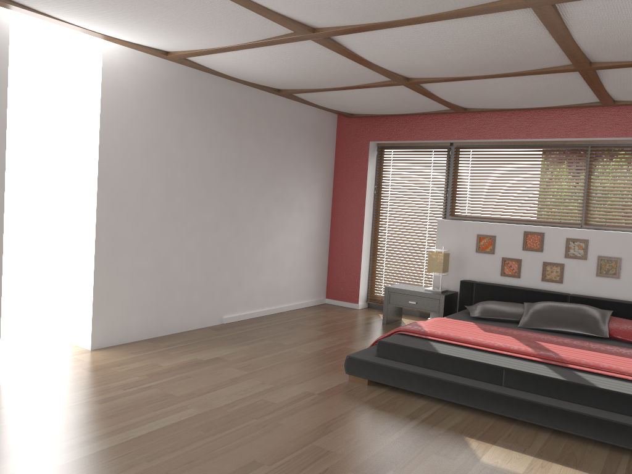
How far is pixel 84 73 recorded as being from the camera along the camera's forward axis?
14.4 feet

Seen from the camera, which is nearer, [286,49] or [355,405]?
[355,405]

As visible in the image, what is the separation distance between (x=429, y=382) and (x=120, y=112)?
3.16 metres

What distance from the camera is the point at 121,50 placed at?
4393 mm

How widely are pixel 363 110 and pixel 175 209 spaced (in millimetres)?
2297

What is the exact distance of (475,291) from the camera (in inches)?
227

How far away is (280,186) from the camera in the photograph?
20.4 ft

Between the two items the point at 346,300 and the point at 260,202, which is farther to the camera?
the point at 346,300

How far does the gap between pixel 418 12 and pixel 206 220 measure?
3.02 meters

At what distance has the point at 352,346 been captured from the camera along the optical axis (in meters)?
5.03

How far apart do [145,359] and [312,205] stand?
313 centimetres

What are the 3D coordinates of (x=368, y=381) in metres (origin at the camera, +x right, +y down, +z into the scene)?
(0.38, 1.04, 3.96)

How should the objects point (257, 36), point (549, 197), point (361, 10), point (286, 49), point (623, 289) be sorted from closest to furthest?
point (361, 10)
point (257, 36)
point (286, 49)
point (623, 289)
point (549, 197)

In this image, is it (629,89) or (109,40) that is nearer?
(109,40)

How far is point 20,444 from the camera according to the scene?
2.72m

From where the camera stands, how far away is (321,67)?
4.24 m

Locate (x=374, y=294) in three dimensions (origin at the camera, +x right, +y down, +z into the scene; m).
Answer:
(0.75, 0.74, 6.98)

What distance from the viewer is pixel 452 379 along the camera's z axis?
3606 millimetres

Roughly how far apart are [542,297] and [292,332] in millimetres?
2485

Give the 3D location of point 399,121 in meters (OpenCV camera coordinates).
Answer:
(1.00, -1.39, 6.55)

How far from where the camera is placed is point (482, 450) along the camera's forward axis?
2.98 metres

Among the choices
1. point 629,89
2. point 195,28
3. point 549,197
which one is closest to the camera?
point 195,28

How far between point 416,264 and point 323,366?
266 cm
